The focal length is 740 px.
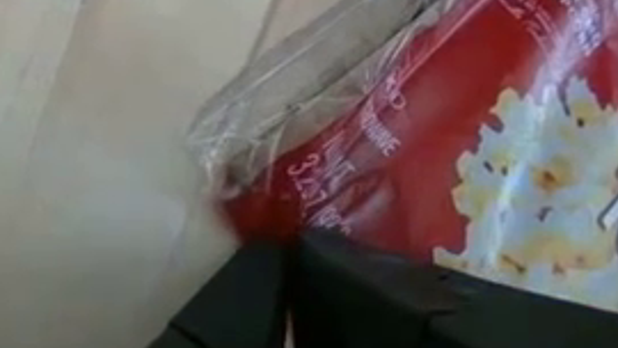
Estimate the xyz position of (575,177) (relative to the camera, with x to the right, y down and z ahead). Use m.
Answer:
(0.044, 0.000, 0.132)

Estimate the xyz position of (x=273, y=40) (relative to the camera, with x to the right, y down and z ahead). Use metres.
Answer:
(-0.006, -0.021, 0.117)

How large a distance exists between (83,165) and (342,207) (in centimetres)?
3.8

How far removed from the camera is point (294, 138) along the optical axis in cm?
11.1

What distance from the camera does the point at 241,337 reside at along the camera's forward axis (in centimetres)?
7.1

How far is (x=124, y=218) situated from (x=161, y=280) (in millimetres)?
11

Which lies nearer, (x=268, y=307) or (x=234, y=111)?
(x=268, y=307)

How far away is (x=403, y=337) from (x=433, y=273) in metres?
0.013

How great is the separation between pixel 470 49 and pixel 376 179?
2.7 centimetres

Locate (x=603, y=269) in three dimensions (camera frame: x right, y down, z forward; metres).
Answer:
(0.050, 0.016, 0.136)

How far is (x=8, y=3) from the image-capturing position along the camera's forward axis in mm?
96

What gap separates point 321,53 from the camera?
119 mm

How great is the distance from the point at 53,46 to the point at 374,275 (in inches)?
2.13

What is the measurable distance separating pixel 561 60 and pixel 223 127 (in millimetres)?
59

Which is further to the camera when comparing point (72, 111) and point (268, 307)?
point (72, 111)

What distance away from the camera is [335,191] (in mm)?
112

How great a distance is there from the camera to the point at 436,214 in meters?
0.120

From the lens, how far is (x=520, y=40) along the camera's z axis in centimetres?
12.6

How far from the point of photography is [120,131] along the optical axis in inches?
4.12

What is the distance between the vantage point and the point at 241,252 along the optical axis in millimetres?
92
